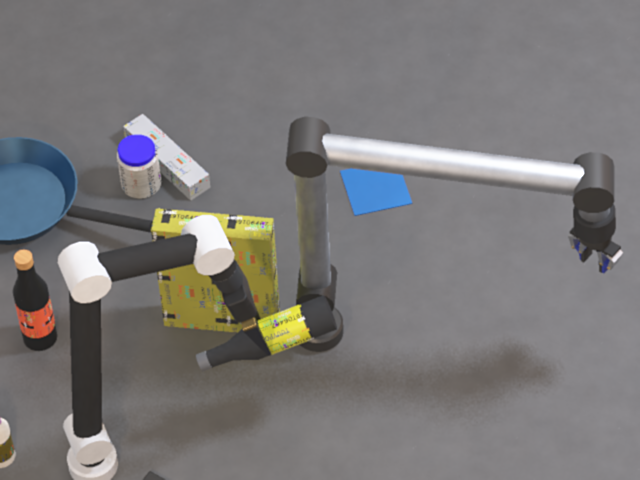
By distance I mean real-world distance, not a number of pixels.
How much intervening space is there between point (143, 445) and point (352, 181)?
666mm

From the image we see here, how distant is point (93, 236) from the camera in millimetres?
4157

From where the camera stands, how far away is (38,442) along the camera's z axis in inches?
153.14

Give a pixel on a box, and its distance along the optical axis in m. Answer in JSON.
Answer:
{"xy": [172, 159], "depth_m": 4.211}

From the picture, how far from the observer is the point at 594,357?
3964 millimetres

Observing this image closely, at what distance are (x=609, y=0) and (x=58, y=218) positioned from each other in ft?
3.805

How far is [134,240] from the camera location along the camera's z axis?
13.610ft

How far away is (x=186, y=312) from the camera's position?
13.086 feet

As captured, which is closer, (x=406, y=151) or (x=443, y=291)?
(x=406, y=151)

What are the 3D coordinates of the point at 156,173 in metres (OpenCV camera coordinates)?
(-0.296, -0.120, 4.175)

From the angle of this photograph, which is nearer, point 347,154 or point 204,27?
point 347,154

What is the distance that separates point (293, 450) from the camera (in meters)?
3.866

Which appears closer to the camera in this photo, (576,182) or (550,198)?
(576,182)

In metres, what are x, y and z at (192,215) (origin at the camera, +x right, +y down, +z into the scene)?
(-0.212, -0.041, 3.831)

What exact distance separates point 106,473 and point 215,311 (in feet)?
1.158

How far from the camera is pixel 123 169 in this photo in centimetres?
414.9

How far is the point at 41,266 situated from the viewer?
162.14 inches

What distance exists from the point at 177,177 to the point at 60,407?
509mm
